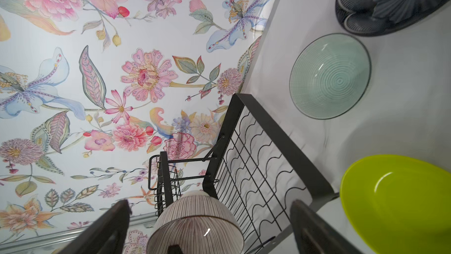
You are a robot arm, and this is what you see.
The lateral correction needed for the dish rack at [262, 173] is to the right.
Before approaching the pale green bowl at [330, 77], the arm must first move eight inches right and one inch up.
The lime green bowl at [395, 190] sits ten inches from the gripper's fingertips.
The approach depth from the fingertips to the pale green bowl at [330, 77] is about eight inches.
